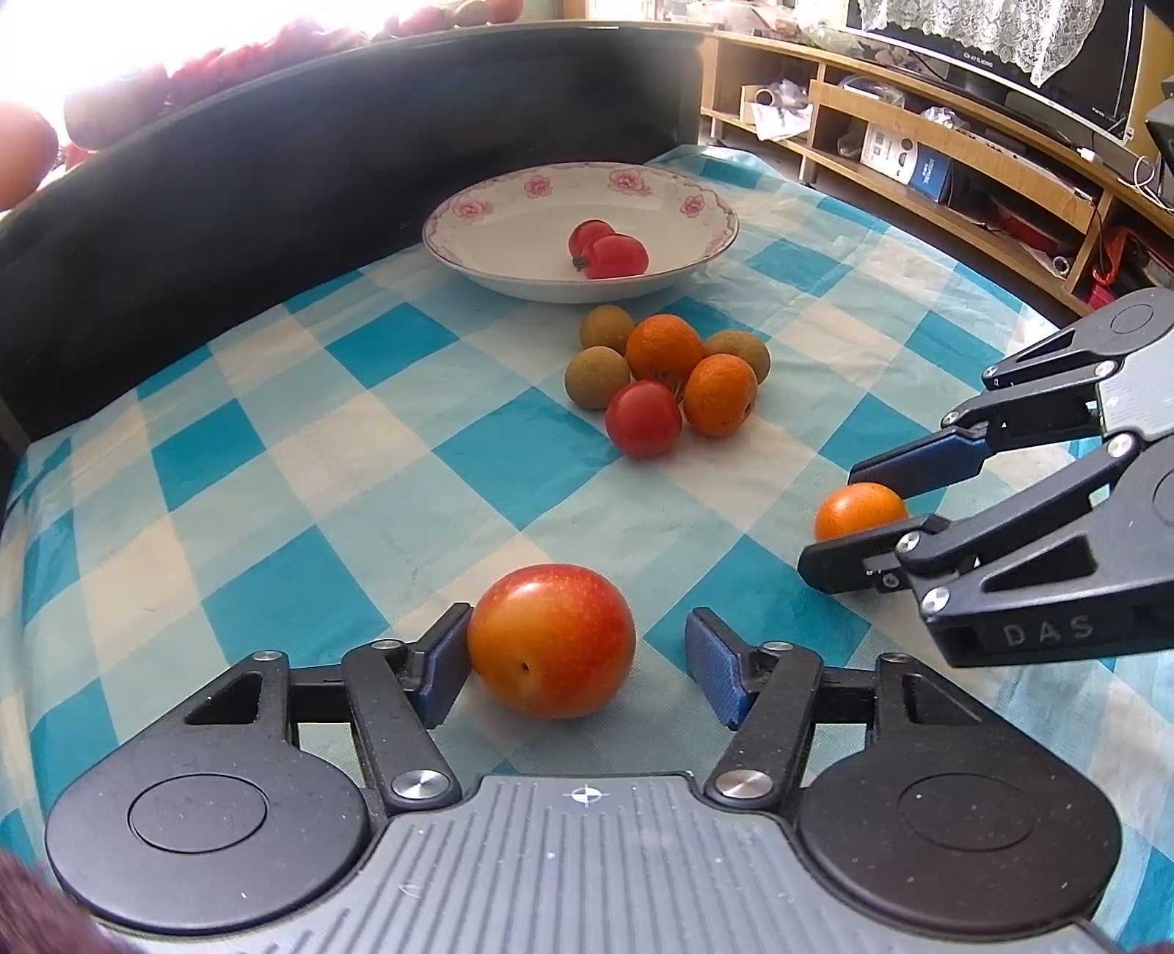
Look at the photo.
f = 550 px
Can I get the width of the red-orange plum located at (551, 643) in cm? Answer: 4.2
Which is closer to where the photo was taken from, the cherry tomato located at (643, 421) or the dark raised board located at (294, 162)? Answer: cherry tomato
